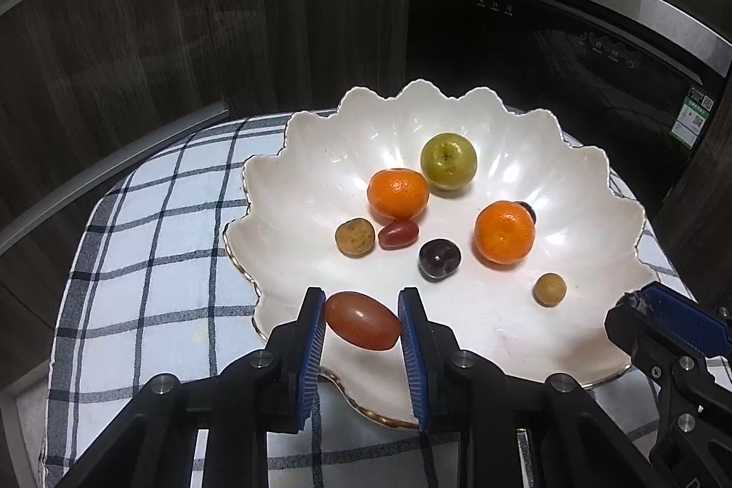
Would a 1cm gap between the fingers be too small for the brown speckled round fruit at pixel [353, 236]?
Answer: Yes.
Which direction, right or left, would a robot push the brown speckled round fruit at pixel [353, 236] to get it to the black built-in oven at pixel [553, 29]?
Answer: Right.
Which direction, right or left, gets the black built-in oven at pixel [553, 29] over to the scalloped white bowl at pixel [311, 148]?
Answer: Left.
If the robot picked up the black built-in oven at pixel [553, 29], which horizontal direction would it need to carry it to reach the oblong red grape tomato at pixel [362, 327]?
Answer: Left.
Judging by depth from the camera, is the black built-in oven at pixel [553, 29] closer or farther than the scalloped white bowl at pixel [311, 148]?
Answer: Farther.
For the oblong red grape tomato at pixel [362, 327] to reach the scalloped white bowl at pixel [311, 148], which depth direction relative to the camera is needed: farther or closer?
Answer: Farther.
vertically in the picture, does the brown speckled round fruit at pixel [353, 236] go down or up to reach the scalloped white bowl at pixel [311, 148]?
Answer: Up.
Measured from the camera, is the black built-in oven at pixel [553, 29] farther or closer than the brown speckled round fruit at pixel [353, 236]?
Answer: Farther.
